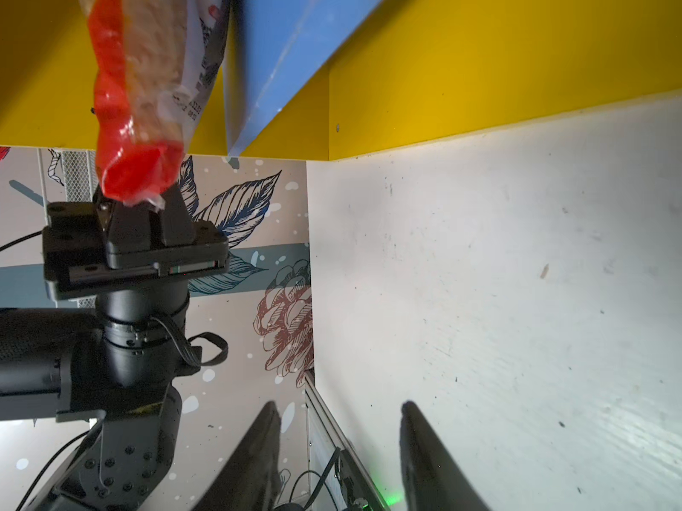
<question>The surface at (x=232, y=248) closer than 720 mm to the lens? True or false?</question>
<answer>True</answer>
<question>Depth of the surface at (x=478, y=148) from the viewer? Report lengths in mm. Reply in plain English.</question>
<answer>Along the camera's viewing axis, the surface at (x=478, y=148) is 190 mm out.</answer>
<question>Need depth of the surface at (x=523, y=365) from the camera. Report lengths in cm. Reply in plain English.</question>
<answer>The surface at (x=523, y=365) appears at a camera distance of 17.3 cm.</answer>
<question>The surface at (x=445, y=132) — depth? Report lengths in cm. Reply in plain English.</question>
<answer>The depth of the surface at (x=445, y=132) is 20.3 cm.</answer>
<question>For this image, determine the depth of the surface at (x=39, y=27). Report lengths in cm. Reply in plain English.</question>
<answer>In camera coordinates, the surface at (x=39, y=27) has a depth of 26.4 cm.</answer>
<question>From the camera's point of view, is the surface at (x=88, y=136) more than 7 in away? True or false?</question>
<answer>True</answer>
